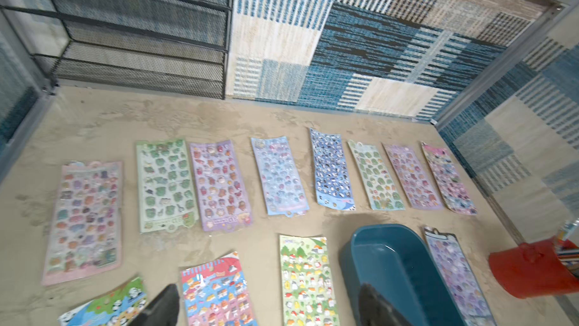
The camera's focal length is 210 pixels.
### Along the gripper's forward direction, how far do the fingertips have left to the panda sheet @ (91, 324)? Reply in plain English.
Along the gripper's pointing direction, the panda sheet @ (91, 324) lies ahead of the fingertips by 10.7 cm.

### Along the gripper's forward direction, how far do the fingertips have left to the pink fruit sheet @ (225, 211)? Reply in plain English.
Along the gripper's pointing direction, the pink fruit sheet @ (225, 211) lies ahead of the fingertips by 27.6 cm.

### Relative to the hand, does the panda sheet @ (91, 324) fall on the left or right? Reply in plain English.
To grasp the panda sheet @ (91, 324), the jaws have to slide left.

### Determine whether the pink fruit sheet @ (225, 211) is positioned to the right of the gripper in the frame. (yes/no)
no

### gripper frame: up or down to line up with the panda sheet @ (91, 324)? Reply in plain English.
In the gripper frame, the vertical direction toward the panda sheet @ (91, 324) is down.

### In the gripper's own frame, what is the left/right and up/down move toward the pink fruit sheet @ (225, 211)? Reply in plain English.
The alignment correction needed for the pink fruit sheet @ (225, 211) in the end effector's frame is 8.5 cm to the left and 16.6 cm down.

